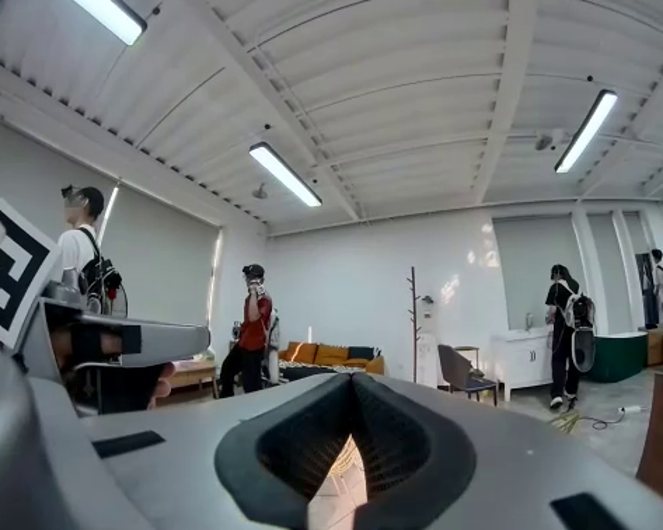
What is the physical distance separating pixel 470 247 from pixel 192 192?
4.15m

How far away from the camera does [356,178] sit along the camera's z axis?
2750mm

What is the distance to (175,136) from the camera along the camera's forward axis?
1900mm

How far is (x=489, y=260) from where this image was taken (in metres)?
2.57

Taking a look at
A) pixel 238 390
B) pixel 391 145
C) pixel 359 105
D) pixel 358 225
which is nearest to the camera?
pixel 359 105

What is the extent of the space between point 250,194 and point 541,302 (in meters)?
4.62

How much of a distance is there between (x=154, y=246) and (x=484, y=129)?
4219mm

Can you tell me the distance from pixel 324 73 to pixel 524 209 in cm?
333.1

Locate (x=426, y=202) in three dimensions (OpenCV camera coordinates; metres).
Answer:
(1.464, -0.978, 3.035)

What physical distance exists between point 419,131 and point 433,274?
1933 mm

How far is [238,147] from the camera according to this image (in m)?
2.19

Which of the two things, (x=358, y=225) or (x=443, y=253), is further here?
(x=358, y=225)

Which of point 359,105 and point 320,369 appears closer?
point 359,105

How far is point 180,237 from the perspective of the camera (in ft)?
9.36

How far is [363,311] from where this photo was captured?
3244 mm

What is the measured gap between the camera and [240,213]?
3661mm

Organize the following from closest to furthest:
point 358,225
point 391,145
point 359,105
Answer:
point 359,105, point 391,145, point 358,225

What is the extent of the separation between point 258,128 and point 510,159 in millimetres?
2929

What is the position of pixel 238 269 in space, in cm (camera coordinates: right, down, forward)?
(-164.6, 8.3, 366.6)

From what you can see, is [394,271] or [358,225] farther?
[358,225]

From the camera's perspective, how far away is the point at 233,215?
11.594ft

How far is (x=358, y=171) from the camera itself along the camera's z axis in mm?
2600

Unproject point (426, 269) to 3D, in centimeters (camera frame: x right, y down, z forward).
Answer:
(140.6, 7.0, 295.4)
